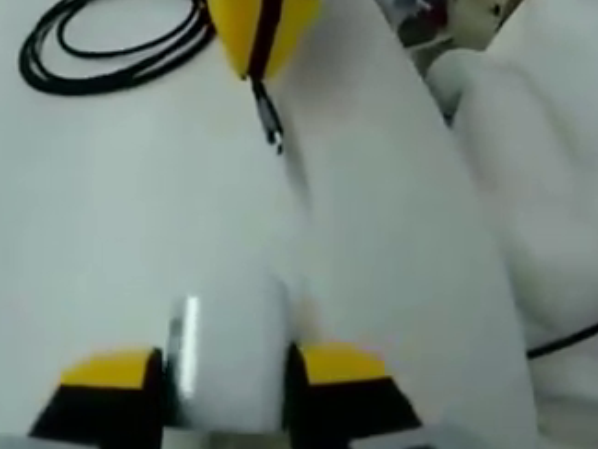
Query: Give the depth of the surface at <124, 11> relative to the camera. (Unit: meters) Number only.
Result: 0.249
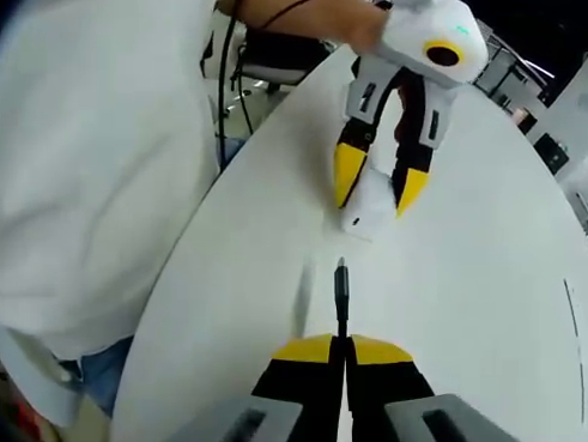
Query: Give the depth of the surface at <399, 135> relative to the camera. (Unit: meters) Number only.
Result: 0.199
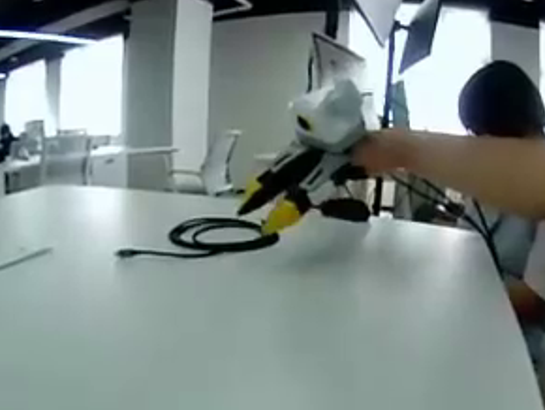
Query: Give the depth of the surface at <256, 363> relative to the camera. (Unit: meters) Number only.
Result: 0.255
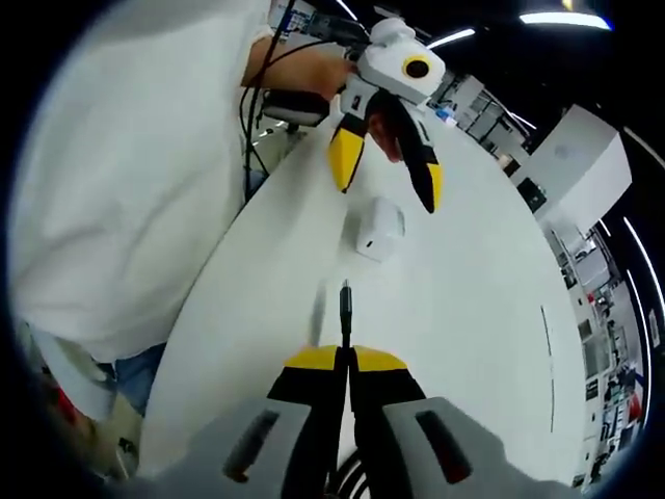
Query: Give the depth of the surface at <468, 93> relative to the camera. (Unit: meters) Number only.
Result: 4.006
